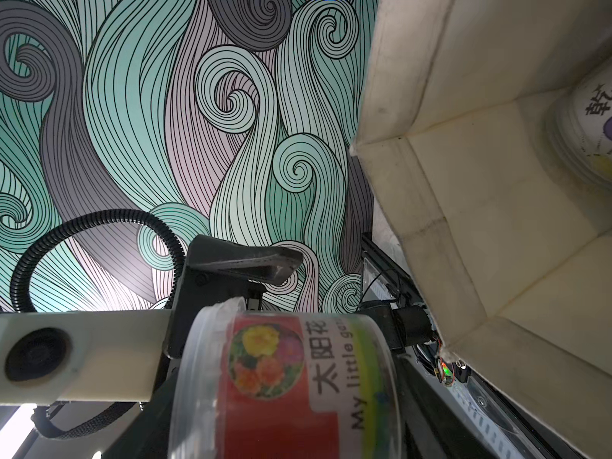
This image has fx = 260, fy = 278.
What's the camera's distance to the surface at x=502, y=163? 0.185 metres
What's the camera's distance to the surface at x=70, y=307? 0.651 metres
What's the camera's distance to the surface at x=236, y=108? 0.591 metres
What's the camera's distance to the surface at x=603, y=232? 0.196 metres
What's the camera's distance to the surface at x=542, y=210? 0.185 metres
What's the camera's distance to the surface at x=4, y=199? 0.542 metres
